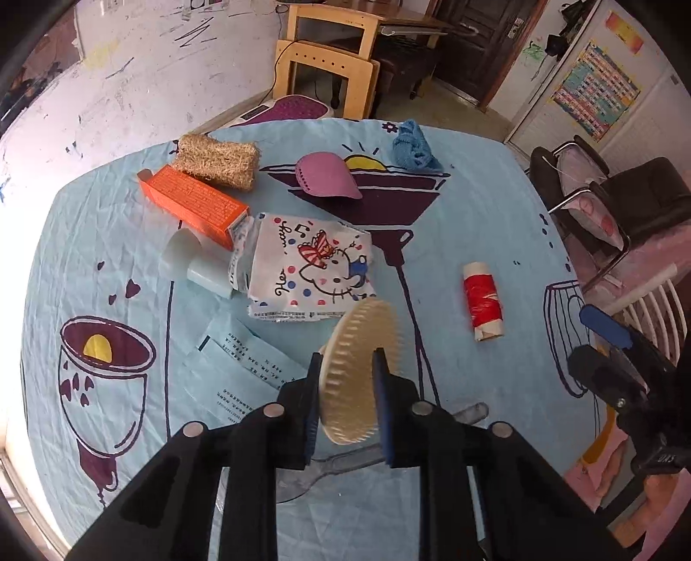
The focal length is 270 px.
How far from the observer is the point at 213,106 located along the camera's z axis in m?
1.03

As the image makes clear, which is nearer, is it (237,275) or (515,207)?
(237,275)

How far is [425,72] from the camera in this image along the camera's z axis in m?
1.26

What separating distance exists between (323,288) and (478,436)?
0.10 meters

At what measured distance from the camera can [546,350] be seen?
17.5cm

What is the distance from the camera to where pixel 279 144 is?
0.654 ft

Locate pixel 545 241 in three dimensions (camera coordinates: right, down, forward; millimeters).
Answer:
(211, -57, 222)

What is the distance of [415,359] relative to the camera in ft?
0.51

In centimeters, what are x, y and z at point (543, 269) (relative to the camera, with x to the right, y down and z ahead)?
(19.0, -2.3, 20.6)

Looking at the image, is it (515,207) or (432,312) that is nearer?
(432,312)

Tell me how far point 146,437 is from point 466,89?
9.547 ft

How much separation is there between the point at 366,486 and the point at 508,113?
2798 millimetres

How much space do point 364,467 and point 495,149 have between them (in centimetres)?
36.3

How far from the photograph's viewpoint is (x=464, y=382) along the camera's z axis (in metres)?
0.15

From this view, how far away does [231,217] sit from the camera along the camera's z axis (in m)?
0.14

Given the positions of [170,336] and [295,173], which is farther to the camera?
[295,173]

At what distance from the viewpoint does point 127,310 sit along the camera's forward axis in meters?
0.13

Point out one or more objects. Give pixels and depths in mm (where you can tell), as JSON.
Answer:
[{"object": "blue cloth", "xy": [414, 146], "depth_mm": 196}, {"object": "printed paper slip", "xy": [244, 374], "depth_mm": 125}, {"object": "black chair", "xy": [605, 199]}, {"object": "white cup", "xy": [179, 255], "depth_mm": 124}, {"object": "orange box", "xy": [194, 200], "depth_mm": 141}, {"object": "cartoon-printed wrapper", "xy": [311, 269], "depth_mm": 140}]
